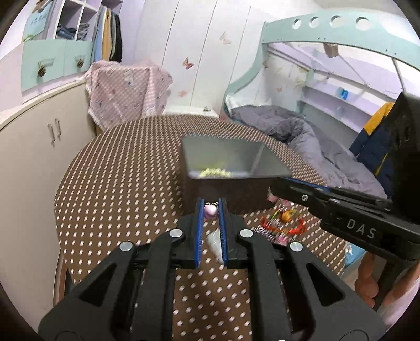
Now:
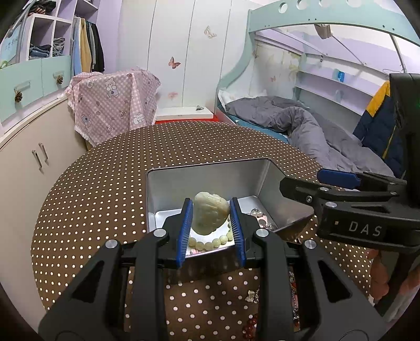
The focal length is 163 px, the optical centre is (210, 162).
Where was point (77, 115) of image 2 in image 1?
[92, 99]
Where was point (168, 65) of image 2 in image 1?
[182, 65]
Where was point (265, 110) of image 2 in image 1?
[268, 119]
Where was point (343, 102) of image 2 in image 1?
[343, 119]
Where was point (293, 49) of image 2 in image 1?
[301, 64]
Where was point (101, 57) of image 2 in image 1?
[119, 48]
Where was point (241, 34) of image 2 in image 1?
[254, 44]
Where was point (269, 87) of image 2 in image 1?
[274, 97]
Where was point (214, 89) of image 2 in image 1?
[222, 93]
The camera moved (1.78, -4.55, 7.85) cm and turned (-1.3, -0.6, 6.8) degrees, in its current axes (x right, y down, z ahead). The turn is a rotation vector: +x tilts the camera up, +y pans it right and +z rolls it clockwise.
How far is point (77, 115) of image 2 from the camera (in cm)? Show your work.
Match in image 1: (92, 99)
Lens distortion: too large to triangulate
Depth by eye ≈ 74.1 cm
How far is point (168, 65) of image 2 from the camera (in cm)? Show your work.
Match in image 1: (182, 65)
Lens distortion: too large to triangulate
Depth by eye ≈ 139.5 cm
